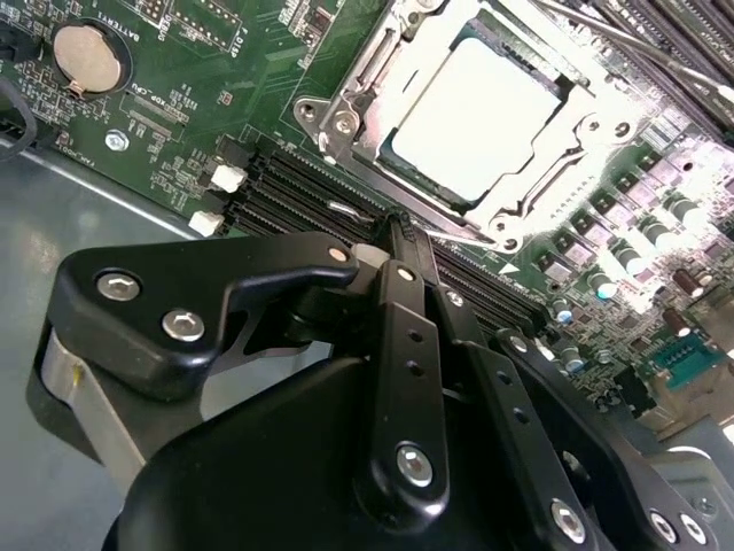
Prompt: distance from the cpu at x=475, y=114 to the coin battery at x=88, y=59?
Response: ~4.9 inches

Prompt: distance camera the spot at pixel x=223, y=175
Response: The depth is 5.9 inches.

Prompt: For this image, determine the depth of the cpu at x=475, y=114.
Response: 5.8 inches.

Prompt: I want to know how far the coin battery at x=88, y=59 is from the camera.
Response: Maybe 5.6 inches.

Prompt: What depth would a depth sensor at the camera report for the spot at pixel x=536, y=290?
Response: The spot at pixel x=536, y=290 sits about 7.9 inches away.

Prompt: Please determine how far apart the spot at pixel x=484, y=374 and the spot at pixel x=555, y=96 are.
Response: That's roughly 4.0 inches.

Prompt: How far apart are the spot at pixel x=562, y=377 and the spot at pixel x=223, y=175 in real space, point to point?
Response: The distance is about 4.7 inches.

